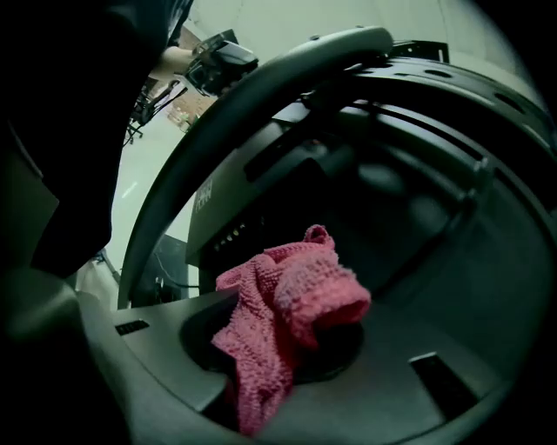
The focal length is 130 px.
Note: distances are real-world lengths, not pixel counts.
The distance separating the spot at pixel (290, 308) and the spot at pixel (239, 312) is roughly 3.7 centimetres.
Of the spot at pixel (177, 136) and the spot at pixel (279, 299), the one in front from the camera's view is the spot at pixel (279, 299).
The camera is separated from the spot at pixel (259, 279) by 8.4 centimetres.
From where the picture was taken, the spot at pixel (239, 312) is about 7.4 centimetres away.
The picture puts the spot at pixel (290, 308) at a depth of 6.1 centimetres.
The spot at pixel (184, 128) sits 298.0 centimetres from the camera.
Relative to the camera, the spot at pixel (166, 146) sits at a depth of 199.6 centimetres.
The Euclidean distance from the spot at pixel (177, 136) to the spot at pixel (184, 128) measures 79.0 centimetres.
